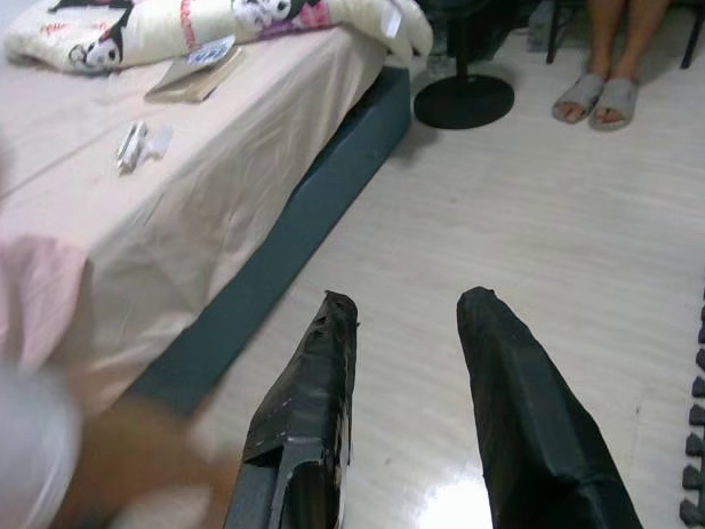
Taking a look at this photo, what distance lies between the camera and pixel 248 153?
0.922 meters

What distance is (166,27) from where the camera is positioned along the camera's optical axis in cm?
105.3

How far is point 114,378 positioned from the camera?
2.550ft

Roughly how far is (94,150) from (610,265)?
1087mm

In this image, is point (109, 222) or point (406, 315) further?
point (406, 315)

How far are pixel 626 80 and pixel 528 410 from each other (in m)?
1.583

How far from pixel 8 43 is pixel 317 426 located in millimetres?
1616

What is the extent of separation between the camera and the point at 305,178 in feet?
3.700

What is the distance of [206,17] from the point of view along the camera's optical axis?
41.02 inches

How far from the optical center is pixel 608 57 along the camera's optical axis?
136.0cm

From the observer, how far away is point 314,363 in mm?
76

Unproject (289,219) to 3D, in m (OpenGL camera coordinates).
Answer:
(-0.149, 0.106, -1.115)

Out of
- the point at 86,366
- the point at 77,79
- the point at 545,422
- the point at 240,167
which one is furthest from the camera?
the point at 77,79

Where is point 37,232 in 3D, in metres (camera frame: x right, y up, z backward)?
(-0.506, 0.051, -0.751)

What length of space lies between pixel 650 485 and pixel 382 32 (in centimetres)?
102.6

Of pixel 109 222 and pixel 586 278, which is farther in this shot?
pixel 586 278

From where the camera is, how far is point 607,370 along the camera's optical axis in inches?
33.98

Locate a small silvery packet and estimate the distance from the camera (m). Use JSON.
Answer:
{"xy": [130, 144], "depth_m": 0.868}
